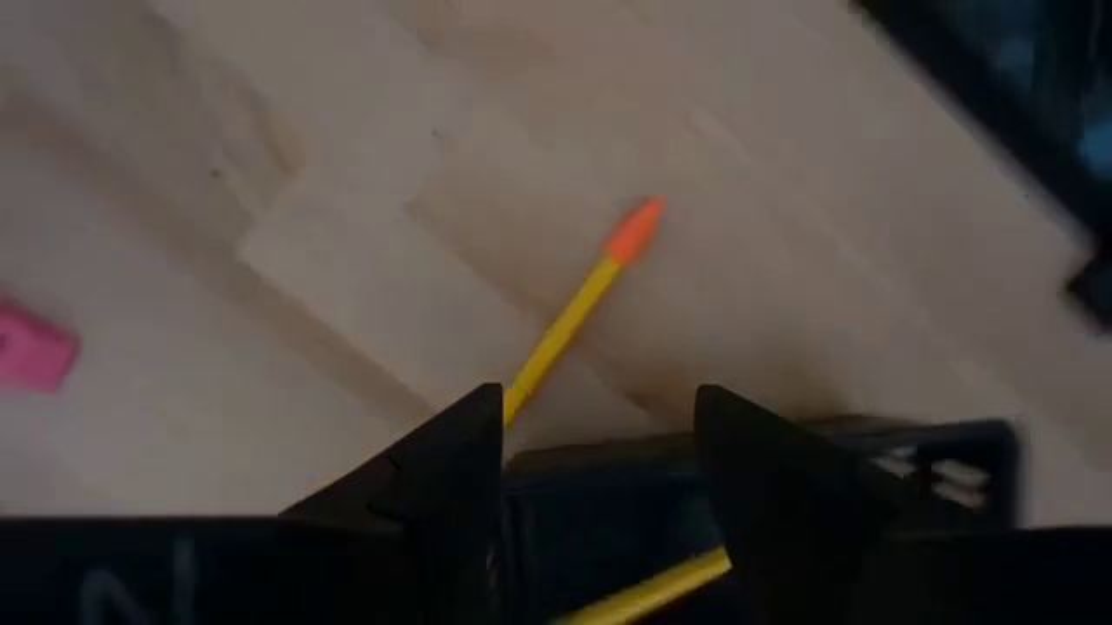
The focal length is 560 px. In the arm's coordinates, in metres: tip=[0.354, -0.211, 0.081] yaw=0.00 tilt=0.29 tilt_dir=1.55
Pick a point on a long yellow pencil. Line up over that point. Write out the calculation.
Long yellow pencil: at (631, 236)
Where the gripper would land: (587, 357)
Gap right in the picture: about 0.014 m
Gap up in the picture: about 0.041 m
Picture right, in the arm's axes = (cos(yaw), sin(yaw)) = (cos(0.00), sin(0.00)) = (1.000, 0.000)
Picture up, in the arm's axes = (-sin(yaw), cos(yaw)) = (0.000, 1.000)
Move = gap right * picture right + gap up * picture up = 0.014 * (1.000, 0.000) + 0.041 * (0.000, 1.000) = (0.014, 0.041) m
New position = tip + move = (0.354, -0.211) + (0.014, 0.041) = (0.368, -0.170) m
Length of the move = sqrt(0.014^2 + 0.041^2) = 0.043 m
Lined up before the move (within 0.02 m)? 0.043 >= 0.02, so no
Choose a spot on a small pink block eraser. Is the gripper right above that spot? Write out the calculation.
Small pink block eraser: at (40, 348)
Where the gripper would land: (587, 357)
Gap right in the picture: about -0.179 m
Gap up in the picture: about 0.005 m
Picture right, in the arm's axes = (cos(yaw), sin(yaw)) = (cos(0.00), sin(0.00)) = (1.000, 0.000)
Picture up, in the arm's axes = (-sin(yaw), cos(yaw)) = (0.000, 1.000)
Move = gap right * picture right + gap up * picture up = -0.179 * (1.000, 0.000) + 0.005 * (0.000, 1.000) = (-0.179, 0.005) m
New position = tip + move = (0.354, -0.211) + (-0.179, 0.005) = (0.175, -0.206) m
Length of the move = sqrt((-0.179)^2 + 0.005^2) = 0.179 m
Lined up (within 0.02 m)? 0.179 >= 0.02, so no
